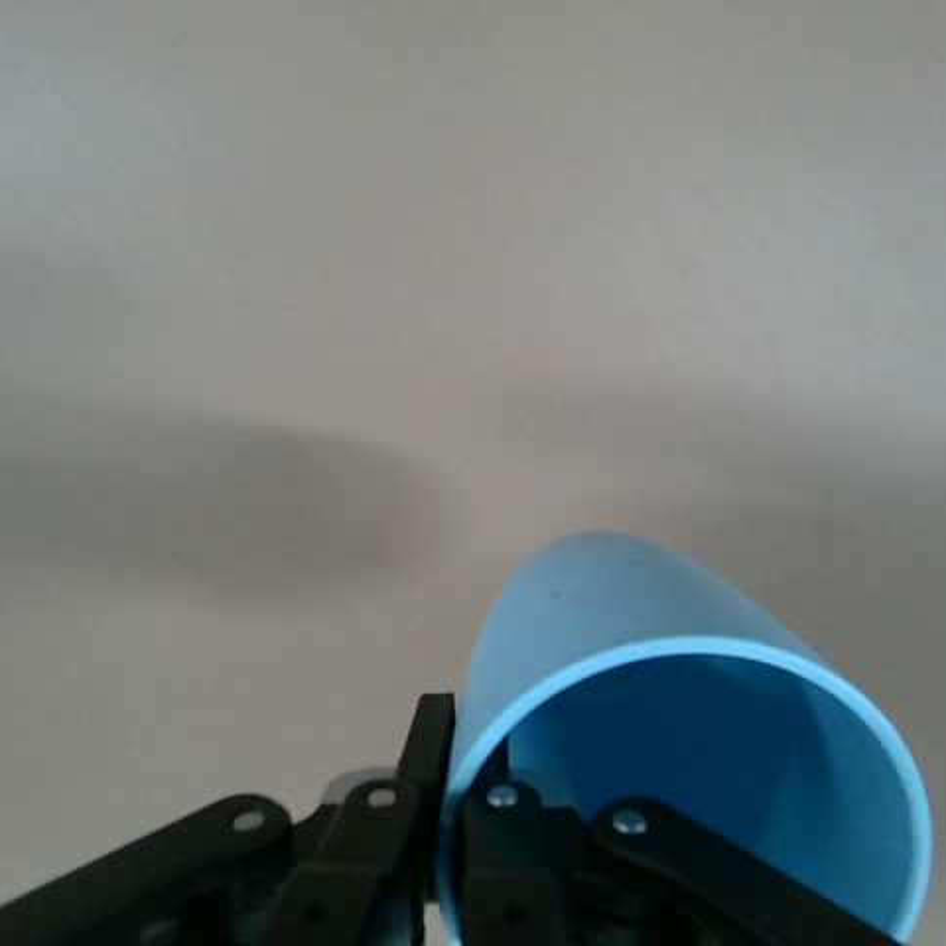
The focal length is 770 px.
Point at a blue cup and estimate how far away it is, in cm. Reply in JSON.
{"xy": [702, 740], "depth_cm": 18.6}
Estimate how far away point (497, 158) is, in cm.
30.3
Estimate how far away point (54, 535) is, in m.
0.317
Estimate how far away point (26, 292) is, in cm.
29.3
